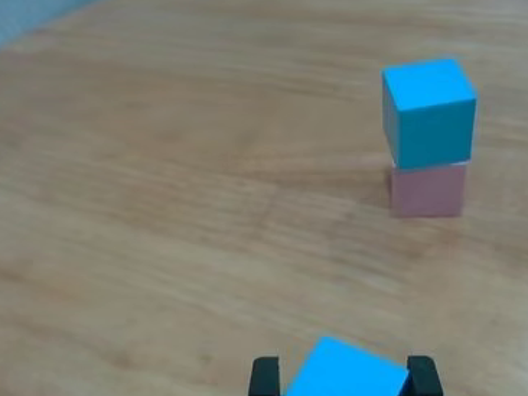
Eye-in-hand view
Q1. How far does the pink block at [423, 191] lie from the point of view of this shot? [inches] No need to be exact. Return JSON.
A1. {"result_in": 9}

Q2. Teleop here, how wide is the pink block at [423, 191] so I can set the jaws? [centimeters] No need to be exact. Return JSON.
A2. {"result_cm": 3}

